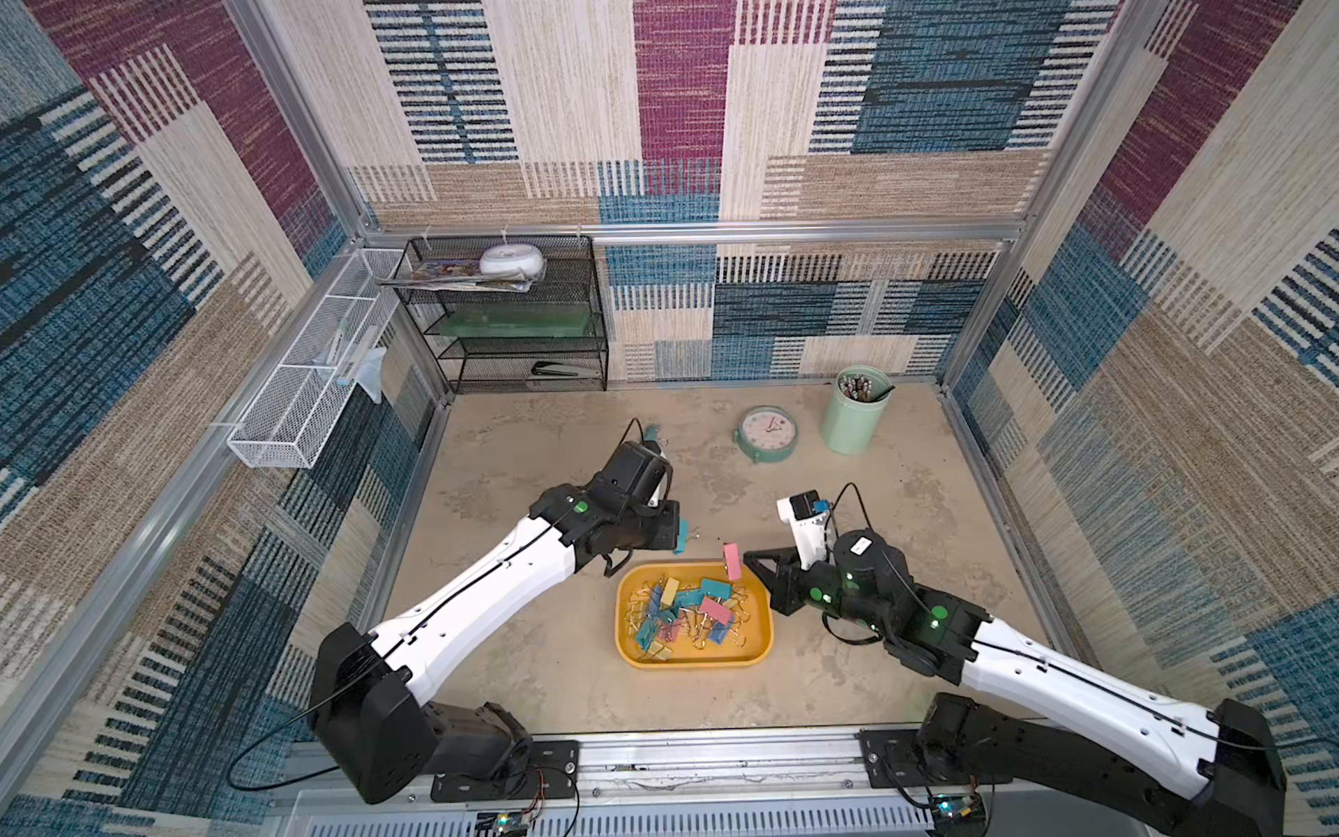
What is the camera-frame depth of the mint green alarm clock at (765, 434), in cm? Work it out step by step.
Edge pixels: (732, 434), (798, 434)
Real size ≈ 13.6 cm
Size in the image = 798 − 732 = 66 px
Focal length ≈ 530 px
Distance from the camera = focal length × real size ÷ size in the image = 530 × 13.6 ÷ 66 = 109.2 cm
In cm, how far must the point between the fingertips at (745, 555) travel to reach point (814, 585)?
12.4
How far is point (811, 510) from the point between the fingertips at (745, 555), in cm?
13.8
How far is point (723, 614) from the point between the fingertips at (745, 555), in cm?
17.4
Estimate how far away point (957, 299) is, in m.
1.106
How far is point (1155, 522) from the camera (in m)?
0.734
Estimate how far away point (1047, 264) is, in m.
0.935
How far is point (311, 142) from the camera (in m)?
0.811
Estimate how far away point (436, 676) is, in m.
0.430
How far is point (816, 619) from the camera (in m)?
0.888
